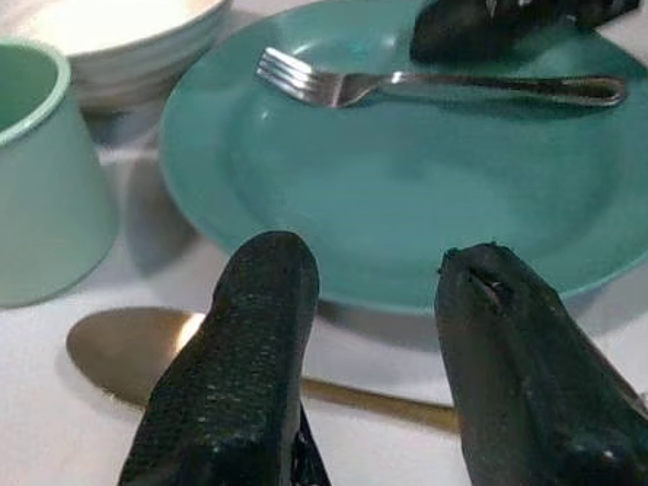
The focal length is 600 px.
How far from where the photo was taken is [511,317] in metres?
0.075

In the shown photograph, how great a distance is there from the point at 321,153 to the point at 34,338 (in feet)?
0.495

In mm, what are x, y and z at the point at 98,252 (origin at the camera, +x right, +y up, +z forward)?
(-98, -4, 257)

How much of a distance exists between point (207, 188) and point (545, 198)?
14.7cm

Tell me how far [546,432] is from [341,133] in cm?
25.2

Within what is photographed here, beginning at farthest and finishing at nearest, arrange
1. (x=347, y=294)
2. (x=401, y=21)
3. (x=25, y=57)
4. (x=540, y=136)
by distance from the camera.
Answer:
(x=401, y=21) → (x=540, y=136) → (x=25, y=57) → (x=347, y=294)

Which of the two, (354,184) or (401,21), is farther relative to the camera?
(401,21)

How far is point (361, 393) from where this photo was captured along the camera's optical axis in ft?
0.694

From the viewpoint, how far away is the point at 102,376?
0.218 m

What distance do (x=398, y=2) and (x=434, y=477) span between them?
0.266 m

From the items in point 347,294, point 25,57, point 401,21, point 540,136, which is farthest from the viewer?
point 401,21

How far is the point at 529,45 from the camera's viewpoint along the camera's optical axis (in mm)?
290

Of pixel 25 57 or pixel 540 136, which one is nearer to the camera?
pixel 25 57

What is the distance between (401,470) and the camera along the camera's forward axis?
0.194 m

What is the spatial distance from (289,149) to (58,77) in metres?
0.112

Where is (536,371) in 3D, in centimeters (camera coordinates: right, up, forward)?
(2.4, -1.4, 6.6)

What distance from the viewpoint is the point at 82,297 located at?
0.820 feet

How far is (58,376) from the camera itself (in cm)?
22.6

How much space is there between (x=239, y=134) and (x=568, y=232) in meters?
0.159

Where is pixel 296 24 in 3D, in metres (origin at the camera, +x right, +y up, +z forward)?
(-0.016, 0.126, 0.336)

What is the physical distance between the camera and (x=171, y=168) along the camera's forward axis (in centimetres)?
24.8

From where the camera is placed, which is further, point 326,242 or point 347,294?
point 326,242

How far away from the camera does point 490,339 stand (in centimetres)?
7.6
